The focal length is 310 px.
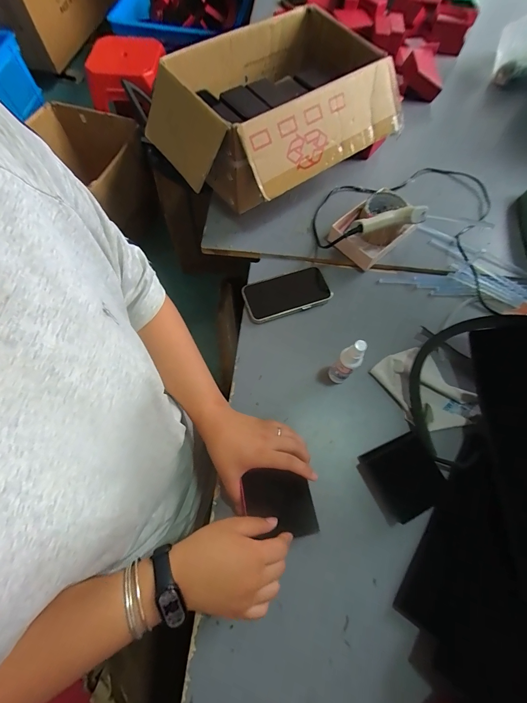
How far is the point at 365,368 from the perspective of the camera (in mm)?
495

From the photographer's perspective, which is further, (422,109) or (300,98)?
(422,109)

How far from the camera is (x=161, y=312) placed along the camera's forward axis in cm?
38.5

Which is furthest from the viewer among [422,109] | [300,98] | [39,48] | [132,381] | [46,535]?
[39,48]

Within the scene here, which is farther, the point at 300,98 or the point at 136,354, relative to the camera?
the point at 300,98

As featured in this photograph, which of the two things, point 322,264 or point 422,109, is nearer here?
point 322,264

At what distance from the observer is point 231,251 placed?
58.5 centimetres

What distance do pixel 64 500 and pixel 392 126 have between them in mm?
743

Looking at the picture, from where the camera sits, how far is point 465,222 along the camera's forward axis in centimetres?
62.1

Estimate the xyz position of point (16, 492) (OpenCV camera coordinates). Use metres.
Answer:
(-0.149, 0.085, 0.185)

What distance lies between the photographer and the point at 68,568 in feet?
0.673

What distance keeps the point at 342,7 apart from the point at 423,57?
0.859 ft

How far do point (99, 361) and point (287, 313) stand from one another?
34.6 cm

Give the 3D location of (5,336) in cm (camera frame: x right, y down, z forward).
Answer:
(-16.1, -0.9, 19.1)

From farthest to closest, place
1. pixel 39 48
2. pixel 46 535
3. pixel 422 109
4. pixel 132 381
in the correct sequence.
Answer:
1. pixel 39 48
2. pixel 422 109
3. pixel 132 381
4. pixel 46 535

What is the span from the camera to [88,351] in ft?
0.723

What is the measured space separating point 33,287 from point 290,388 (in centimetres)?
36.1

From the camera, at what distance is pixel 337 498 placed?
1.402 ft

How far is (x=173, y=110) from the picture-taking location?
20.62 inches

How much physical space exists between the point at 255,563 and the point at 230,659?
0.152 metres

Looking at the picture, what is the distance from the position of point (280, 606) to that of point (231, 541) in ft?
0.472

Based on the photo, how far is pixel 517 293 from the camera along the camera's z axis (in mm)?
566

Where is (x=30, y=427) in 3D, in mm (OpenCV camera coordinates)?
(-151, 50, 199)
